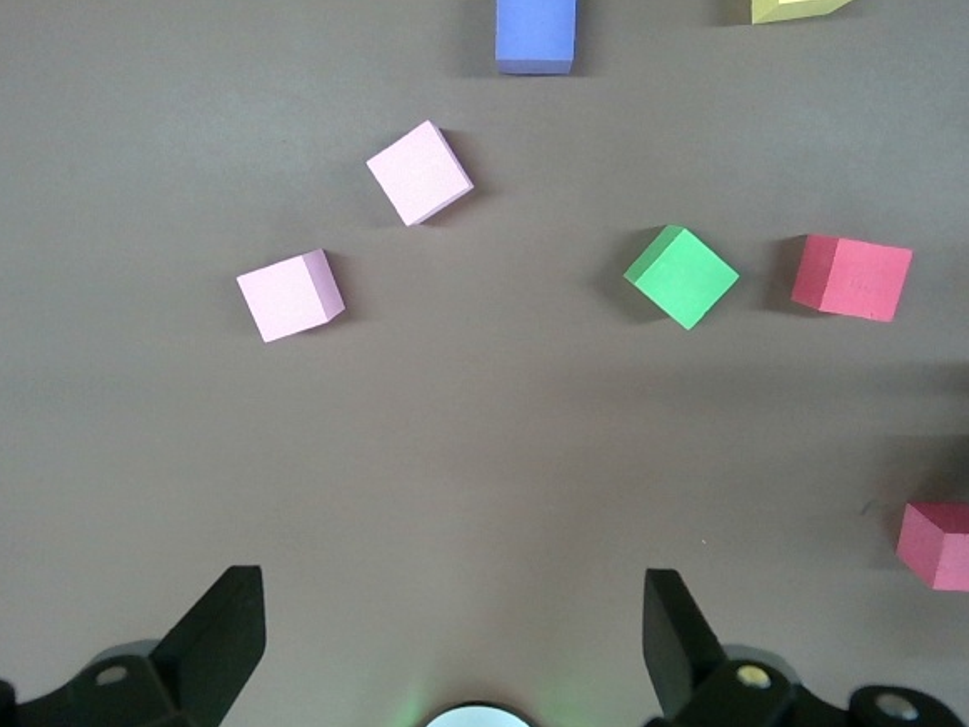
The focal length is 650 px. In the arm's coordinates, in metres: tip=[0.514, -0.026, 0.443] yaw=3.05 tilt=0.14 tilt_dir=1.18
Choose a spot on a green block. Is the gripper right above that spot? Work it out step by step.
Green block: at (679, 272)
Where the gripper would land: (502, 324)
Error right in the picture ≈ 0.147 m
Error up in the picture ≈ 0.050 m
Picture right, in the arm's axes = (cos(yaw), sin(yaw)) = (cos(3.05), sin(3.05)) = (-0.996, 0.091)
Picture up, in the arm's axes = (-sin(yaw), cos(yaw)) = (-0.091, -0.996)
Move = error right × picture right + error up × picture up = 0.147 × (-0.996, 0.091) + 0.050 × (-0.091, -0.996) = (-0.151, -0.036) m
New position = tip + move = (0.514, -0.026) + (-0.151, -0.036) = (0.363, -0.062) m
Distance to move = √((-0.151)² + (-0.036)²) = 0.155 m
Lined up (within 0.02 m)? 0.155 ≥ 0.02, so no
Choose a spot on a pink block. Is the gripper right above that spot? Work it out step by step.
Pink block: at (291, 295)
Where the gripper would land: (502, 324)
Error right in the picture ≈ -0.175 m
Error up in the picture ≈ 0.037 m
Picture right, in the arm's axes = (cos(yaw), sin(yaw)) = (cos(3.05), sin(3.05)) = (-0.996, 0.091)
Picture up, in the arm's axes = (-sin(yaw), cos(yaw)) = (-0.091, -0.996)
Move = error right × picture right + error up × picture up = -0.175 × (-0.996, 0.091) + 0.037 × (-0.091, -0.996) = (0.171, -0.053) m
New position = tip + move = (0.514, -0.026) + (0.171, -0.053) = (0.685, -0.079) m
Distance to move = √(0.171² + (-0.053)²) = 0.179 m
Lined up (within 0.02 m)? 0.179 ≥ 0.02, so no
